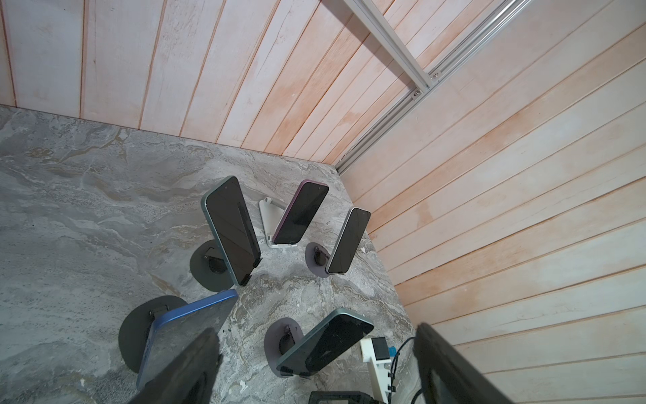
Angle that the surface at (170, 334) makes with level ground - 74°
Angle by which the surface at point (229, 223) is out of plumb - 51°
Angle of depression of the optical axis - 33°
